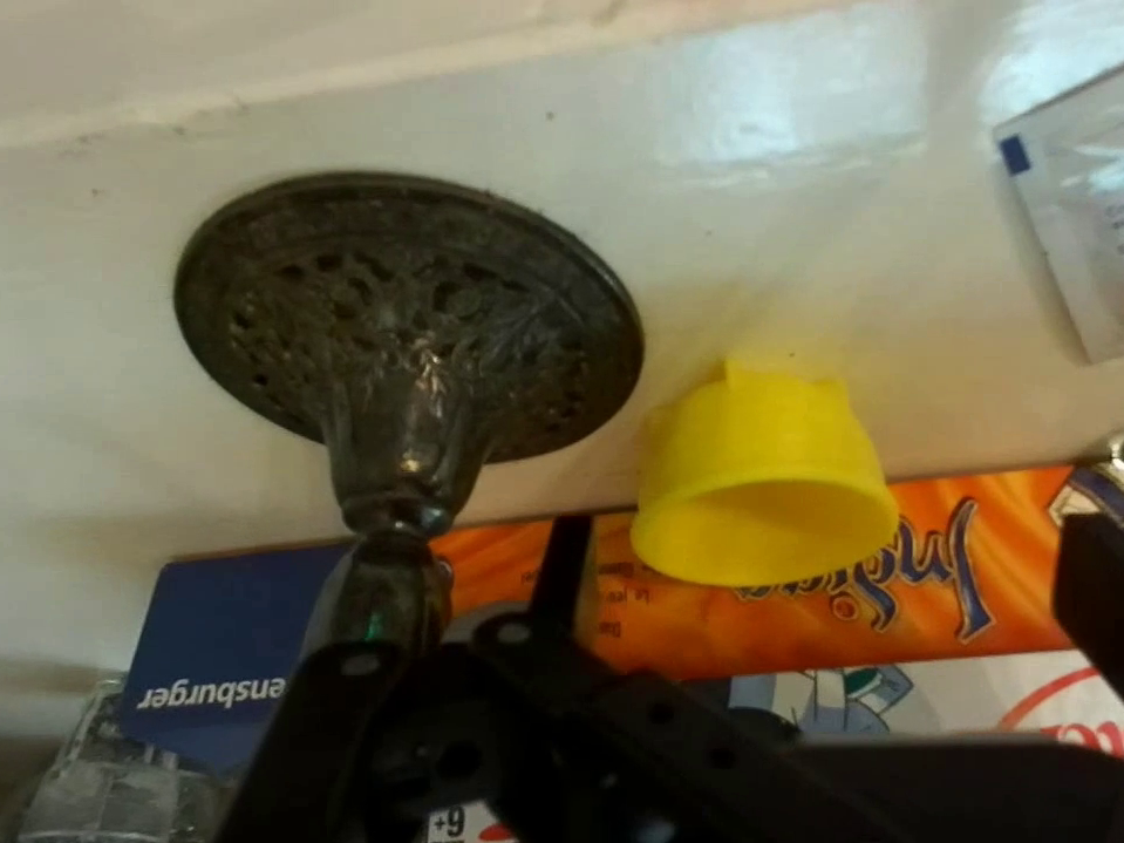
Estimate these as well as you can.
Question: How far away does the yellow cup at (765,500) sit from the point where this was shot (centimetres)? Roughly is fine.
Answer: 20

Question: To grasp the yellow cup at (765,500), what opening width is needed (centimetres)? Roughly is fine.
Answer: 5

